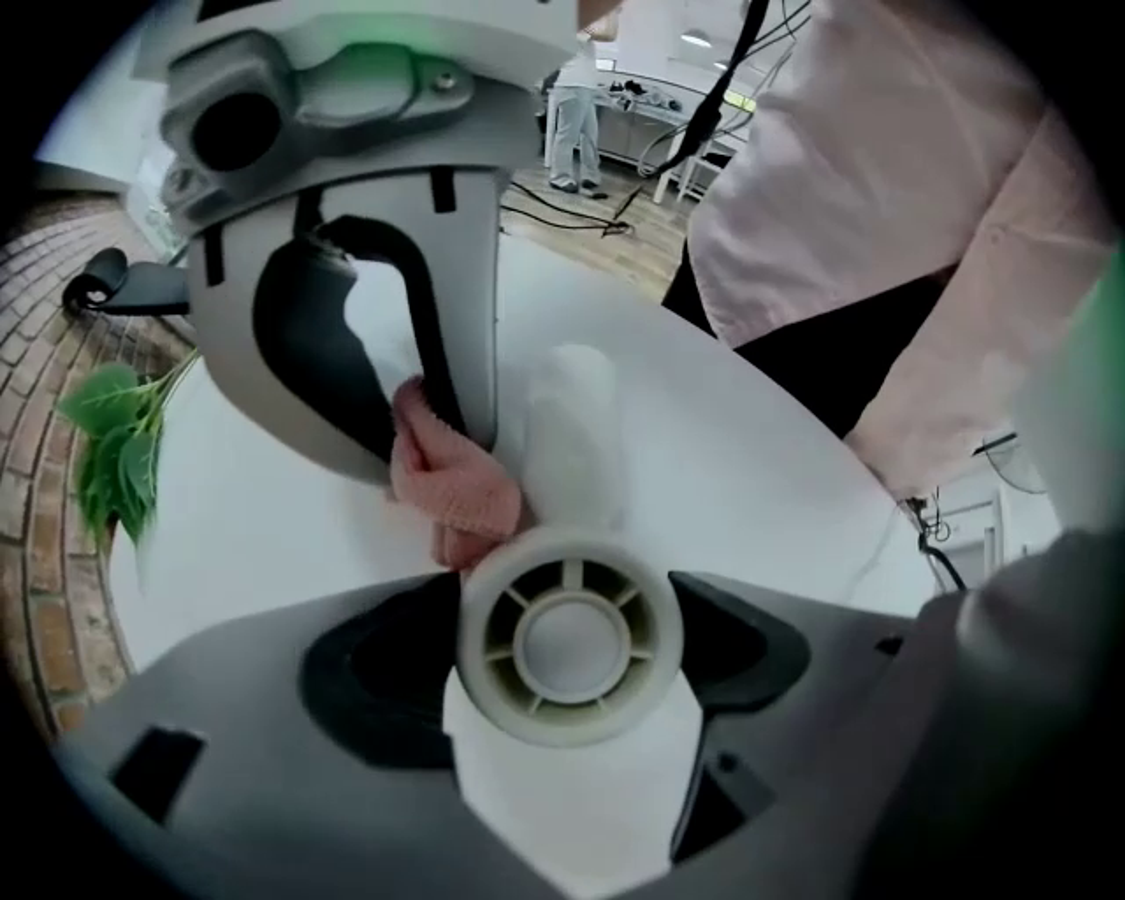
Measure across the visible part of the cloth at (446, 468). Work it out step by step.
Real size ~ 2.8 cm
Edges: (401, 502), (476, 447)
Size in pixels = sqrt((476 - 401)**2 + (502 - 447)**2) = 93 px
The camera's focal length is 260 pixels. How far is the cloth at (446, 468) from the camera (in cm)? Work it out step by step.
Depth = focal length * real size / size in pixels = 260 * 2.8 / 93 = 7.8 cm
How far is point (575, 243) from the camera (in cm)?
111.9
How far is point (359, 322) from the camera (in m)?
0.137
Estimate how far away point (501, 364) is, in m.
0.137
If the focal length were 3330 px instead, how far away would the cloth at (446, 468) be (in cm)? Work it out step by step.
Depth = focal length * real size / size in pixels = 3330 * 2.8 / 93 = 100.3 cm
